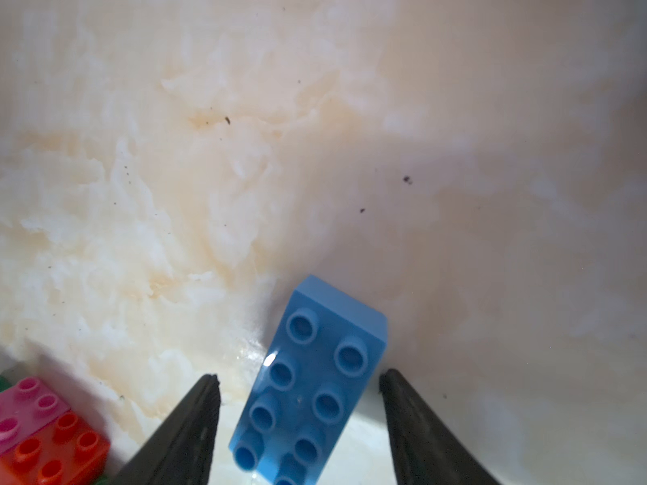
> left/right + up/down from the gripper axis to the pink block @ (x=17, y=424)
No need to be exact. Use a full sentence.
The sideways and vertical offset from the gripper's axis to the pink block @ (x=17, y=424) is 140 millimeters left and 49 millimeters down.
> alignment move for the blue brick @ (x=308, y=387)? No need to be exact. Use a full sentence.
The lateral and vertical move bringing the gripper in line with the blue brick @ (x=308, y=387) is 2 millimeters right and 10 millimeters up.
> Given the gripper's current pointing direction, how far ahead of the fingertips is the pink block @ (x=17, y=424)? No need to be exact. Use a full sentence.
Only counting the approach direction, the pink block @ (x=17, y=424) is forward of the fingertip plane by 17 millimeters.
